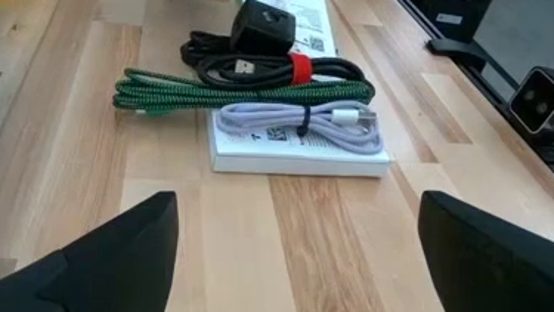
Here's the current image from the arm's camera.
distance camera pixel (513, 40)
(in inches)
=> The depth is 109.7 inches.
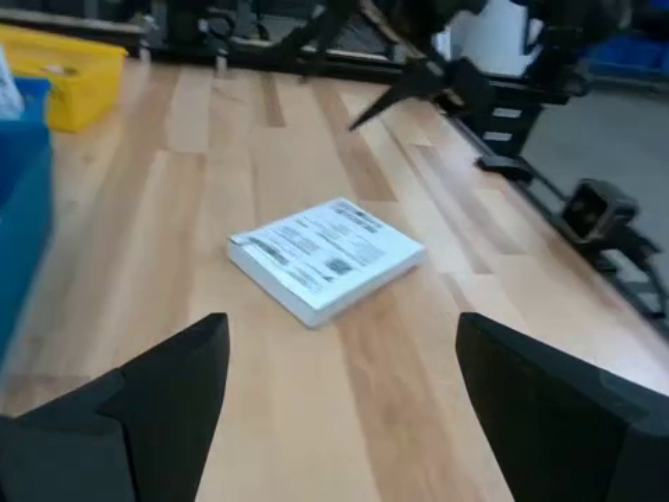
distance camera pixel (396, 413)
(in inches)
=> The depth is 10.1 inches.
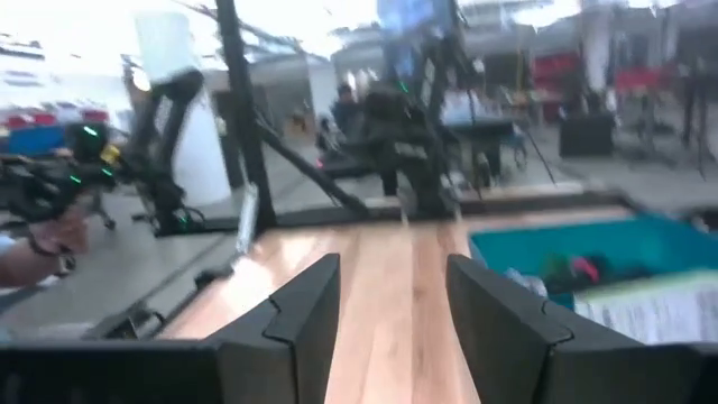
distance camera pixel (222, 180)
(in inches)
=> The depth is 137.2 inches.
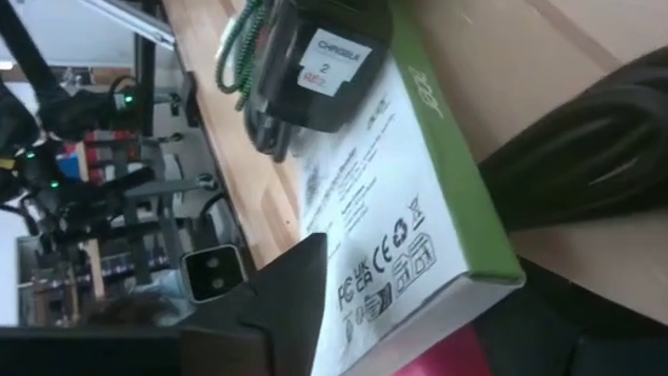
distance camera pixel (434, 237)
(in inches)
=> The depth is 3.1 inches.
